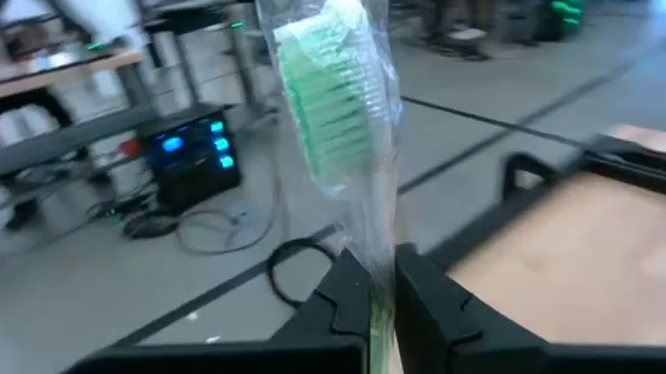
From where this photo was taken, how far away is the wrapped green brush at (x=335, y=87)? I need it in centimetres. 8.9 centimetres.
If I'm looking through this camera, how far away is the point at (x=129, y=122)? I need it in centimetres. 220.0 centimetres.
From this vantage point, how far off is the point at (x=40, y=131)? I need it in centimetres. 224.8 centimetres.
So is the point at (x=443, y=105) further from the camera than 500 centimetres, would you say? No.
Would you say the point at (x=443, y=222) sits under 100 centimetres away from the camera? No.
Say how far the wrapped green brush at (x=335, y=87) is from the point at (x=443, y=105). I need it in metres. 3.172 metres.
